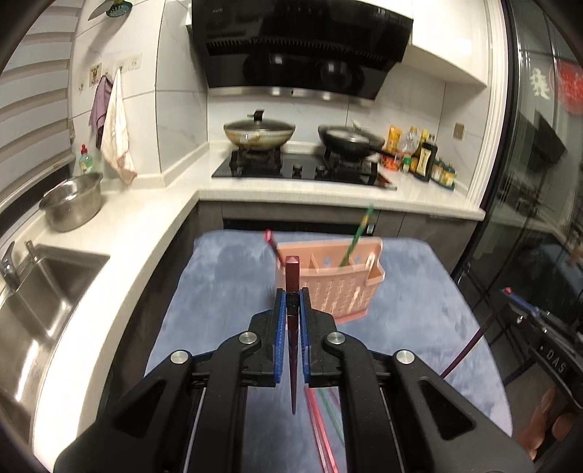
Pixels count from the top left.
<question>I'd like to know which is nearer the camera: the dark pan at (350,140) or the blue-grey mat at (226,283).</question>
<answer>the blue-grey mat</answer>
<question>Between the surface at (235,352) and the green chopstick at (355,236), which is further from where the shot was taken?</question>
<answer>the green chopstick at (355,236)</answer>
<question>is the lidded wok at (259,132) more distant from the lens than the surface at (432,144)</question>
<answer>no</answer>
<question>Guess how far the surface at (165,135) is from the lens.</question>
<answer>657 millimeters</answer>
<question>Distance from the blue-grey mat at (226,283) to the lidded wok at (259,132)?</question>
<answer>610 millimeters</answer>
